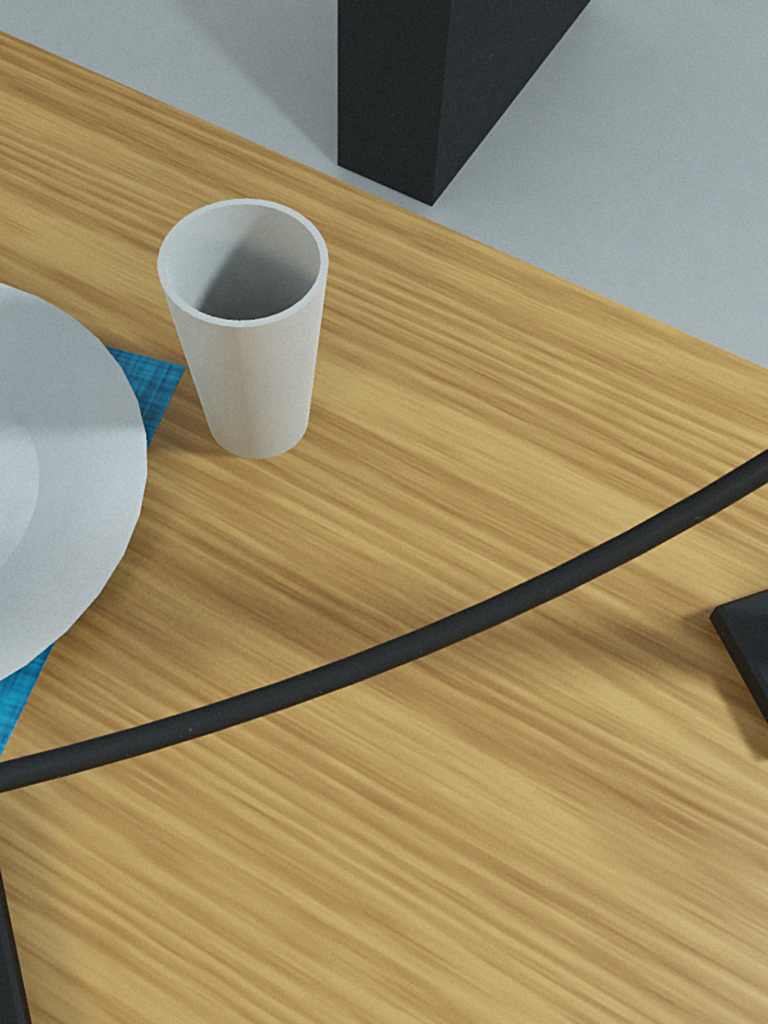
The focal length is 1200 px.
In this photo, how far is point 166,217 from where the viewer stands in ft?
2.026

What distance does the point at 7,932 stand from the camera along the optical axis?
0.423m

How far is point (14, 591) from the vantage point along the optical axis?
495mm

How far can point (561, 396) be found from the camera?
1.863 ft

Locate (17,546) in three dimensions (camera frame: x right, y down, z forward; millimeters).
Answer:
(-156, 15, 512)

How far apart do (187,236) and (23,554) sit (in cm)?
15.0

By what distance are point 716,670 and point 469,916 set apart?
0.146 metres

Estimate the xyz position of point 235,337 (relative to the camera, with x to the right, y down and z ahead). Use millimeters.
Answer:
(-56, -66, 455)

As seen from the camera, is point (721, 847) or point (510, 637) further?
point (510, 637)

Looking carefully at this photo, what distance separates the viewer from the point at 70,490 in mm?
521

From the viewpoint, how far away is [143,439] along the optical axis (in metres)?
0.526

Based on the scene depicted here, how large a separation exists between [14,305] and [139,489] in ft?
0.401

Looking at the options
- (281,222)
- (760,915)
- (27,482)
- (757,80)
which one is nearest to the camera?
(760,915)

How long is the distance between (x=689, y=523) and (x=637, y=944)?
200mm

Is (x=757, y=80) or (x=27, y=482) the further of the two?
(x=757, y=80)

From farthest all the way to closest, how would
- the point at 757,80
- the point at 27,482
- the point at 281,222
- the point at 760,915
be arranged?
the point at 757,80
the point at 27,482
the point at 281,222
the point at 760,915

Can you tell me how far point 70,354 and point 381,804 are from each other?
0.819ft

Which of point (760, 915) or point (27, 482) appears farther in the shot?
point (27, 482)

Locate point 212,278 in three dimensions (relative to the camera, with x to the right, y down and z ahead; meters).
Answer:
(-0.072, -0.098, 0.505)

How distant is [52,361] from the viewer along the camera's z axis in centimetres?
55.2

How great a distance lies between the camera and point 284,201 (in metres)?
0.626

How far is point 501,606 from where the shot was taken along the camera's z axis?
12.81 inches

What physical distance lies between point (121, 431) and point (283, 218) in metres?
0.121
